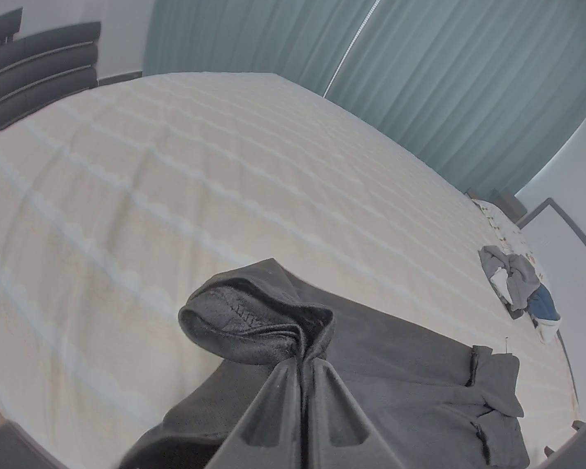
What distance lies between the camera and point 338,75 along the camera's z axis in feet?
3.950

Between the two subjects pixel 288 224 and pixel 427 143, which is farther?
pixel 427 143

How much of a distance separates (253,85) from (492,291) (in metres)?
1.025

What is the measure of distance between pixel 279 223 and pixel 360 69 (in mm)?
1432

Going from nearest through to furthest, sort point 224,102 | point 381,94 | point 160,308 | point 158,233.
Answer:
1. point 160,308
2. point 158,233
3. point 224,102
4. point 381,94

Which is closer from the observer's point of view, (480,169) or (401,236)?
(401,236)

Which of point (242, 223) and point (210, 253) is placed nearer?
point (210, 253)

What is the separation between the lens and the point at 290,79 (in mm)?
1293

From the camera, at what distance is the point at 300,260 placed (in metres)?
0.237

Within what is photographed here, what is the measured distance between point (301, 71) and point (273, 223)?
1460 millimetres

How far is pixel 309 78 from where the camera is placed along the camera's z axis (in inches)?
49.52

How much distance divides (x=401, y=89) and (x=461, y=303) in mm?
1398

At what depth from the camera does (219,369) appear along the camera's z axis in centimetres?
13.2

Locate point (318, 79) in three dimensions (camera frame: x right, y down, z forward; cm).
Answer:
(16.0, -103.5, 124.9)

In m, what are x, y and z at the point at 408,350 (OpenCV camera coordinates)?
(0.128, 0.127, 0.196)

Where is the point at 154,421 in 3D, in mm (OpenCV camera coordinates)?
(-93, 119, 93)

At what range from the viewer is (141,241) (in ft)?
0.580

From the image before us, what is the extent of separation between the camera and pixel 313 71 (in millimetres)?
1223

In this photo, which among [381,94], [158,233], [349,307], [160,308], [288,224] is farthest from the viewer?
[381,94]

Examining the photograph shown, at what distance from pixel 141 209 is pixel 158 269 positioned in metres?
0.077

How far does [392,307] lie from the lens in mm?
244

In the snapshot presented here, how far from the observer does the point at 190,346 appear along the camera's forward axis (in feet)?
0.450

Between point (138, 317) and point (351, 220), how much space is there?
30.4 centimetres
